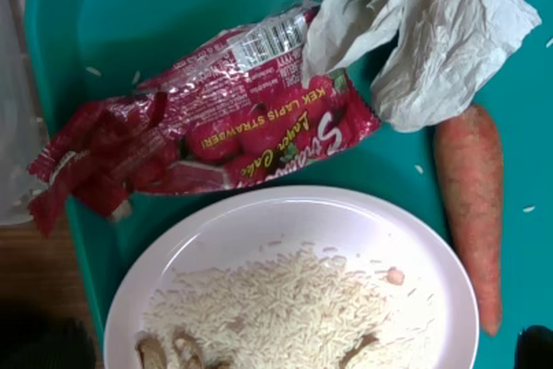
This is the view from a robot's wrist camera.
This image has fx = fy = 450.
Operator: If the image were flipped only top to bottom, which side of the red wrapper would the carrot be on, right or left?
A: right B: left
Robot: A
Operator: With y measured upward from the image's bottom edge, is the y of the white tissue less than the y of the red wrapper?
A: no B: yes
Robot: A
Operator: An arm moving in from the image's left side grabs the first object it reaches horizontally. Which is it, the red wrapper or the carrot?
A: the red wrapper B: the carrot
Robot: A
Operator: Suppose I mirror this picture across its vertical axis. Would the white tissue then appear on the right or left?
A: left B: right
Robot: A
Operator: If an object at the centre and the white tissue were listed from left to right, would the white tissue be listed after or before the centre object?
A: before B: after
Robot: B
